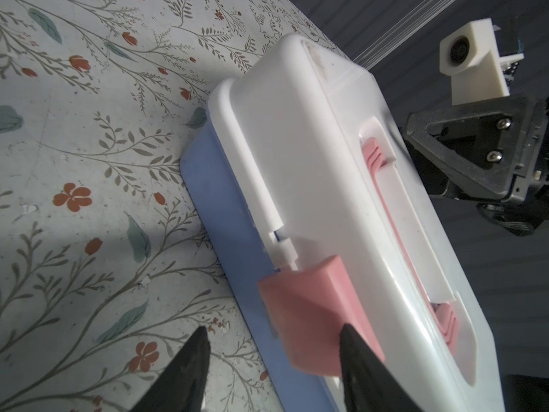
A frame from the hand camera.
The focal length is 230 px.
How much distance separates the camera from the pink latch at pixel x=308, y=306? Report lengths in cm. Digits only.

10.1

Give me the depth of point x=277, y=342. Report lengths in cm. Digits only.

17.0

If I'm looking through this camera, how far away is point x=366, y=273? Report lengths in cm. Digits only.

11.4

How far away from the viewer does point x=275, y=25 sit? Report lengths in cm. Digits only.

40.6

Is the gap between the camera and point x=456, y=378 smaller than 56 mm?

no

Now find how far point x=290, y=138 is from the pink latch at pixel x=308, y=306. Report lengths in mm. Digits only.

73

